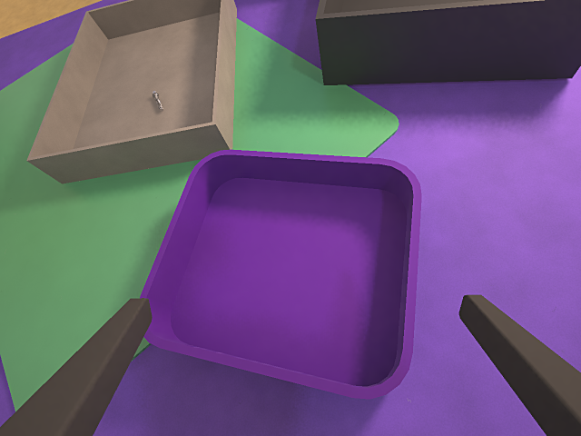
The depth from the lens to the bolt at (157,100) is thirty-three centimetres.
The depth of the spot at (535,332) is eighteen centimetres.
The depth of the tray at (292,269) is twenty-two centimetres.
